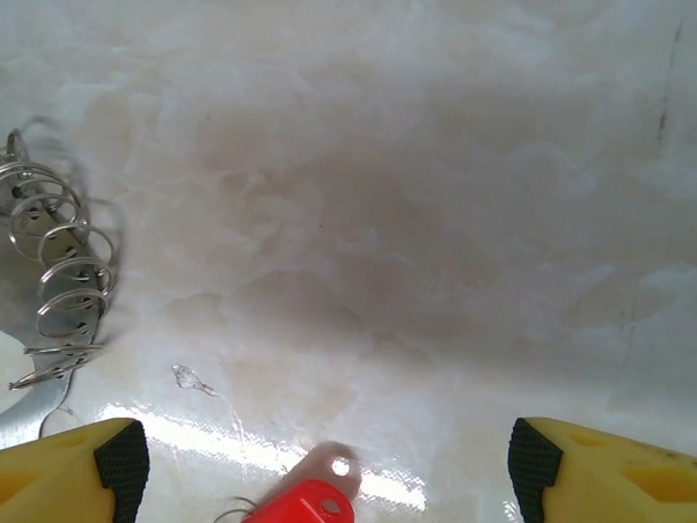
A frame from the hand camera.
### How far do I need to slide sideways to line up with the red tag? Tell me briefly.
My estimate is 0.005 metres to the left.

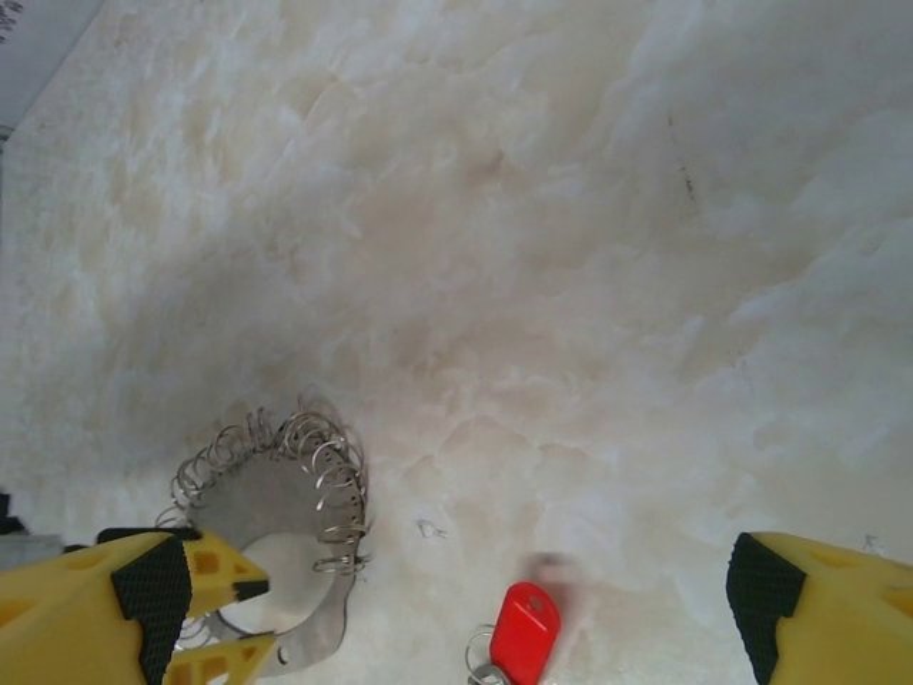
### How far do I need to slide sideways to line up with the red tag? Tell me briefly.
My estimate is 0.024 metres to the right.

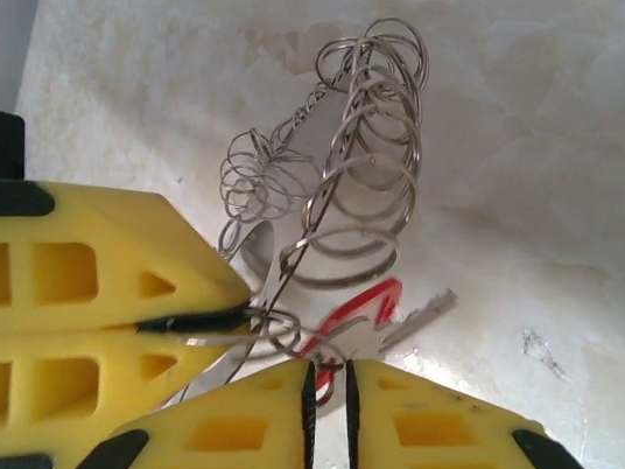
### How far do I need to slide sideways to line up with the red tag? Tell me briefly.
My estimate is 0.019 metres to the right.

